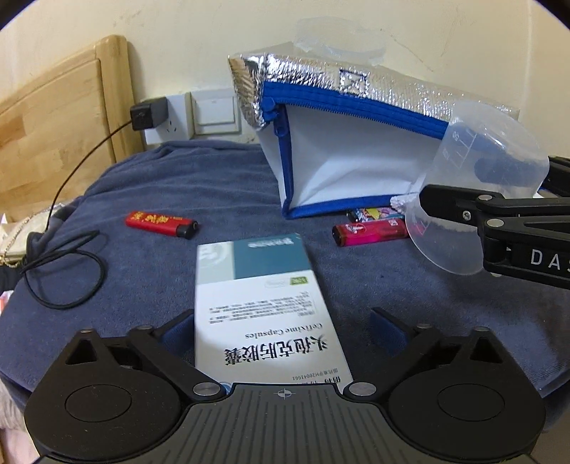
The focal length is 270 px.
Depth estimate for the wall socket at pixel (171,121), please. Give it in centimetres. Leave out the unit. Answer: 39.3
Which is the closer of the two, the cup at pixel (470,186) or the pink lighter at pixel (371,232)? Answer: cup
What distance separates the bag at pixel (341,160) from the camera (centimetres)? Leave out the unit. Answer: 21.5
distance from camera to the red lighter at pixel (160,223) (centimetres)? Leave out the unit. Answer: 21.9
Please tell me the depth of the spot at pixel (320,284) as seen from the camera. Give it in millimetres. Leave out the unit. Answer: 177
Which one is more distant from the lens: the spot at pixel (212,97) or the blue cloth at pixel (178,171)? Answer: spot at pixel (212,97)
